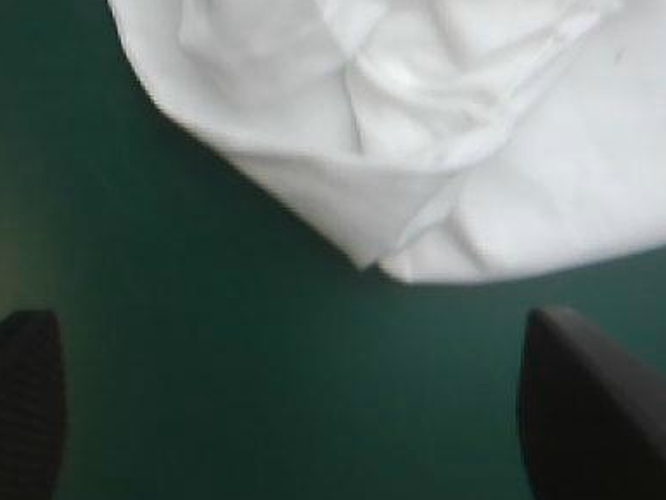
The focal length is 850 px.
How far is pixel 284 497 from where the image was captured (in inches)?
11.10

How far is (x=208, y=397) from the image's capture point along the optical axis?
0.276m

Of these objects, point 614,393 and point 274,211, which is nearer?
point 614,393

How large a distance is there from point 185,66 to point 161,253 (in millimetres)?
59

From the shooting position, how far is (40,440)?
11.1 cm

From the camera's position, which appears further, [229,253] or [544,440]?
[229,253]

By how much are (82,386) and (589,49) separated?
190 mm

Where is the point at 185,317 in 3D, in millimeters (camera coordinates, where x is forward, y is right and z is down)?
(272, -46, 21)

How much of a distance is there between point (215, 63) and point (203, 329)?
0.275 feet

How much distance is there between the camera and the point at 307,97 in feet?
0.859

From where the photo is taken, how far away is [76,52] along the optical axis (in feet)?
0.842

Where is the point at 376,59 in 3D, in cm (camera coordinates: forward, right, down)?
(26.0, 1.4, -5.9)

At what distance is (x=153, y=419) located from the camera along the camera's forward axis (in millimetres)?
277

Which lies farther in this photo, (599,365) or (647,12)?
(647,12)

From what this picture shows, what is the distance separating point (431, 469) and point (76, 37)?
175mm

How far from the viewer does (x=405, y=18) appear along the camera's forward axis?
25.9 cm

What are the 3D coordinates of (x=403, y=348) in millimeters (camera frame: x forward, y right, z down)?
(275, 22, 30)

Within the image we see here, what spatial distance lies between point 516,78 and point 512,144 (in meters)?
0.021

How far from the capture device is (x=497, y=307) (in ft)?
0.894

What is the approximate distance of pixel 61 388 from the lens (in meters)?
0.120

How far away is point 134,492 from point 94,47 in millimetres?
141
